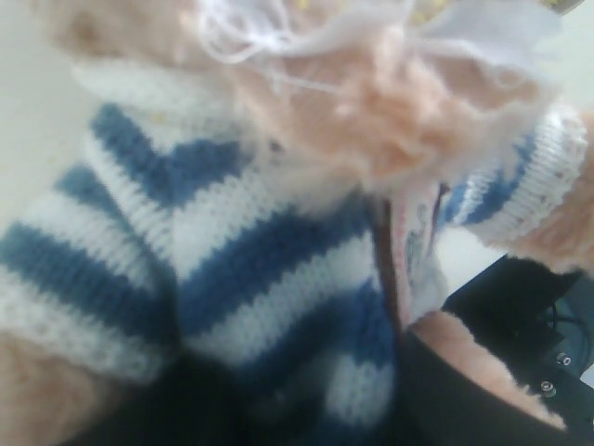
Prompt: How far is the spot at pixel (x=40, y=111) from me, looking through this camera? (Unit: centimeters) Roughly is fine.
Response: Somewhere near 16 cm.

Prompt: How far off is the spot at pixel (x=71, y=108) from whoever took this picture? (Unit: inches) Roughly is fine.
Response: Its depth is about 6 in.

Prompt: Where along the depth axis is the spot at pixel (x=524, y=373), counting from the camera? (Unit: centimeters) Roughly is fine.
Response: The spot at pixel (x=524, y=373) sits about 35 cm away.

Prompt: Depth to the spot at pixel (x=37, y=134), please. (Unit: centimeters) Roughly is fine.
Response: 16 cm from the camera.

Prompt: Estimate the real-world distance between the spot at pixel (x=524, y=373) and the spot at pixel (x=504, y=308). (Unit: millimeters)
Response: Approximately 49 mm.

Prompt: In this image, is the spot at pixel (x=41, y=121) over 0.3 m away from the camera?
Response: No

